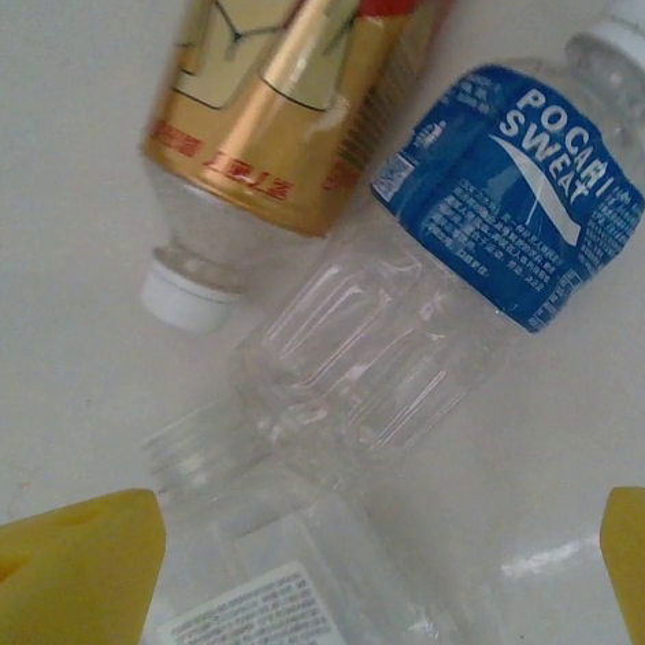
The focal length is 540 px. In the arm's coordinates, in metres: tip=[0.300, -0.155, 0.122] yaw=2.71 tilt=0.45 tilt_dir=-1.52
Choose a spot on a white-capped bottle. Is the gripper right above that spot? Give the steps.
White-capped bottle: pixel (482, 248)
Going straight down, the gripper lands at: (445, 397)
Gap right in the image ≈ 0.016 m
Gap up in the image ≈ 0.049 m
Image right, in the arm's axes = (cos(yaw), sin(yaw)) = (cos(2.71), sin(2.71)) = (-0.908, 0.418)
Image up, in the arm's axes = (-sin(yaw), cos(yaw)) = (-0.418, -0.908)
Move = gap right × image right + gap up × image up = 0.016 × (-0.908, 0.418) + 0.049 × (-0.418, -0.908) = (-0.035, -0.038) m
New position = tip + move = (0.300, -0.155) + (-0.035, -0.038) = (0.265, -0.193) m
Length of the move = √((-0.035)² + (-0.038)²) = 0.052 m
Lined up (within 0.02 m)? 0.052 ≥ 0.02, so no
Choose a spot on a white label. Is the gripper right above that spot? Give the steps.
White label: pixel (258, 615)
Going straight down, the gripper lands at: (445, 397)
Gap right in the image ≈ -0.055 m
Gap up in the image ≈ -0.064 m
Image right, in the arm's axes = (cos(yaw), sin(yaw)) = (cos(2.71), sin(2.71)) = (-0.908, 0.418)
Image up, in the arm's axes = (-sin(yaw), cos(yaw)) = (-0.418, -0.908)
Move = gap right × image right + gap up × image up = -0.055 × (-0.908, 0.418) + (-0.064) × (-0.418, -0.908) = (0.077, 0.035) m
New position = tip + move = (0.300, -0.155) + (0.077, 0.035) = (0.377, -0.120) m
Length of the move = √(0.077² + 0.035²) = 0.085 m
Lined up (within 0.02 m)? 0.085 ≥ 0.02, so no
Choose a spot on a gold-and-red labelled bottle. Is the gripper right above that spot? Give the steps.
Gold-and-red labelled bottle: pixel (270, 111)
Going straight down, the gripper lands at: (445, 397)
Gap right in the image ≈ -0.038 m
Gap up in the image ≈ 0.086 m
Image right, in the arm's axes = (cos(yaw), sin(yaw)) = (cos(2.71), sin(2.71)) = (-0.908, 0.418)
Image up, in the arm's axes = (-sin(yaw), cos(yaw)) = (-0.418, -0.908)
Move = gap right × image right + gap up × image up = -0.038 × (-0.908, 0.418) + 0.086 × (-0.418, -0.908) = (-0.001, -0.094) m
New position = tip + move = (0.300, -0.155) + (-0.001, -0.094) = (0.299, -0.249) m
Length of the move = √((-0.001)² + (-0.094)²) = 0.094 m
Lined up (within 0.02 m)? 0.094 ≥ 0.02, so no
